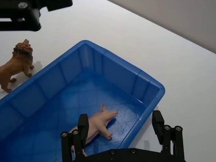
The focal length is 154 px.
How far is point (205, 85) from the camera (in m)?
0.338
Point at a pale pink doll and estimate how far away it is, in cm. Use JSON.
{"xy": [95, 125], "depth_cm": 24.1}
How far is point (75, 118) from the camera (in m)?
0.274
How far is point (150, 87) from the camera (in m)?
0.253
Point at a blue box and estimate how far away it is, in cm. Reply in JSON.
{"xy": [120, 62], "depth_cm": 26.8}
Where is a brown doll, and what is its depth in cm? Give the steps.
Pixel: (15, 64)
Edges: (1, 87), (32, 49)
Span in the image = sqrt((32 - 1)^2 + (87 - 49)^2) = 49 px
Physical span: about 9.0 cm
Distance from the camera = focal length * physical span / span in the image = 154 * 9.0 / 49 = 28.3 cm
